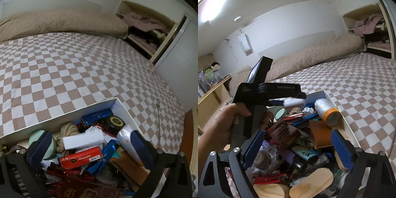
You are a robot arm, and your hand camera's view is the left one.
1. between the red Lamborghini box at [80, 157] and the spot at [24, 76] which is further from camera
the spot at [24, 76]
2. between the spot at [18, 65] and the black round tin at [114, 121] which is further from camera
the spot at [18, 65]
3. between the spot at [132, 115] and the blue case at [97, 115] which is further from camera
the spot at [132, 115]
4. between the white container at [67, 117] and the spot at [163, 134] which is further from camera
the spot at [163, 134]
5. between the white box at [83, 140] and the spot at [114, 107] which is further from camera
the spot at [114, 107]
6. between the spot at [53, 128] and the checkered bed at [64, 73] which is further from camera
the checkered bed at [64, 73]
